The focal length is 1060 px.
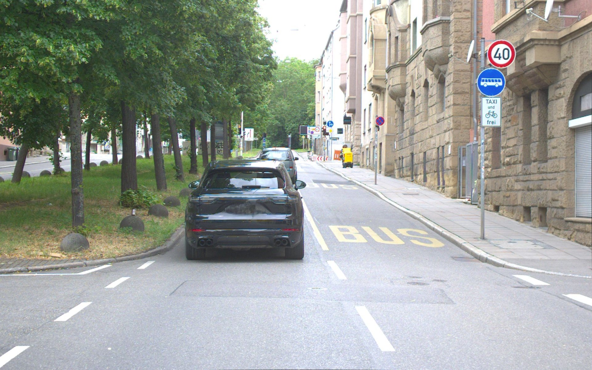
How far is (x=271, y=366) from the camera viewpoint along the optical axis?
26.9ft

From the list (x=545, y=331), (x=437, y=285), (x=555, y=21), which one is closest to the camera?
(x=545, y=331)

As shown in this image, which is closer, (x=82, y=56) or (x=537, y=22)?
(x=82, y=56)

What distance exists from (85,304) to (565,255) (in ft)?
35.6

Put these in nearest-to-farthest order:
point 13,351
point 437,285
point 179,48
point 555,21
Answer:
point 13,351 < point 437,285 < point 179,48 < point 555,21

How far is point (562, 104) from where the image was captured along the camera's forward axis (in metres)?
23.7

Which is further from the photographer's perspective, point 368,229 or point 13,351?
point 368,229

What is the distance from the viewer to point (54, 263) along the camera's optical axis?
55.4 ft

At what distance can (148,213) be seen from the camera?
2470 centimetres

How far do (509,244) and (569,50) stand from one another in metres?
4.70

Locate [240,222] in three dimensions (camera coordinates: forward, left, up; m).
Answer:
(16.44, 0.83, -0.63)

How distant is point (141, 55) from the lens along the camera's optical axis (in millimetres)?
17945

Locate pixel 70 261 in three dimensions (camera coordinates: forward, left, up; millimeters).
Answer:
(17166, 3634, -1293)

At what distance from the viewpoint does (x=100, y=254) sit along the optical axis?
17502 millimetres

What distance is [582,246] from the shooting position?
21261 mm

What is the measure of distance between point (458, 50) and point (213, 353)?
30571mm

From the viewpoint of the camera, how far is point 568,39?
2277 centimetres

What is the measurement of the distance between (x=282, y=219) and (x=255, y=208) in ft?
1.53

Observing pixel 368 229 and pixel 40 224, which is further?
pixel 368 229

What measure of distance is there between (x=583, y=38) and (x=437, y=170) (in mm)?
20685

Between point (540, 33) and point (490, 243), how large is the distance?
5.30 meters

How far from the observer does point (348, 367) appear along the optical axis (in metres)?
8.25

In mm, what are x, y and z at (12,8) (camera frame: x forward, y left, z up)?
(16681, 4442, 2708)
